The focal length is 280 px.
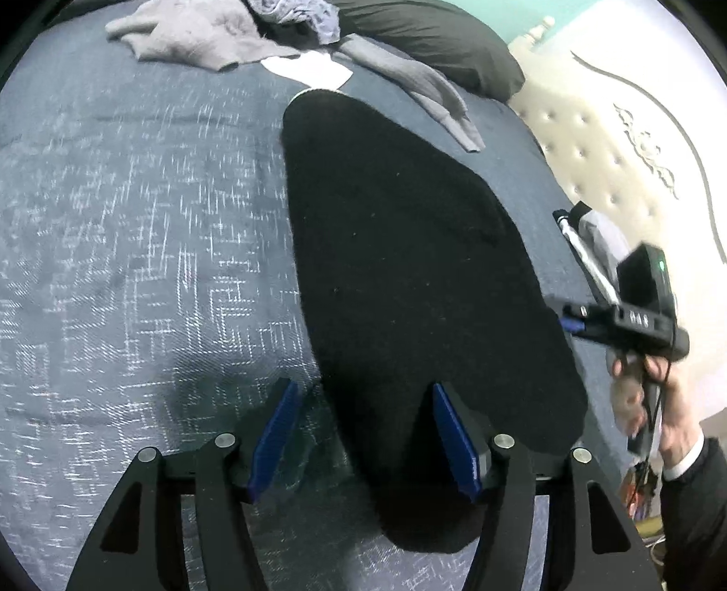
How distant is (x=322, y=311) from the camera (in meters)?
0.145

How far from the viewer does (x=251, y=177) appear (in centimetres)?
16.0

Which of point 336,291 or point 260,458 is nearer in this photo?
point 260,458

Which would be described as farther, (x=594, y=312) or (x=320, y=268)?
(x=594, y=312)

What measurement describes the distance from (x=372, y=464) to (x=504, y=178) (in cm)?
52.2

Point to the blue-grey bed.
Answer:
(132,270)

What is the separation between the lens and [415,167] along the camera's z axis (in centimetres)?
21.5

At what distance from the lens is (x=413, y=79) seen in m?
0.400

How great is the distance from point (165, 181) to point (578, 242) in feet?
2.411

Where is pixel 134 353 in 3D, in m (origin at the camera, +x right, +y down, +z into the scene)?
(-0.099, 0.024, 0.091)

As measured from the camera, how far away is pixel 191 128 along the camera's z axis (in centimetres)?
14.8

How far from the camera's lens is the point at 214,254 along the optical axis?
0.128 m

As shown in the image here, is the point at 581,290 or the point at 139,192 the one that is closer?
the point at 139,192

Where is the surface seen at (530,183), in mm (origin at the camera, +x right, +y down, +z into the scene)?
(405, -279, 569)

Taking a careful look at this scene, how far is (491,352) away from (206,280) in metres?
0.169

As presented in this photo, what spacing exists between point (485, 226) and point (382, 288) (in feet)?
0.403

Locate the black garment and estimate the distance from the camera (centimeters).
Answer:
(408, 280), 16.5 centimeters

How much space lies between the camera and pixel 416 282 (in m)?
0.166

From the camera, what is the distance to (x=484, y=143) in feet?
1.541
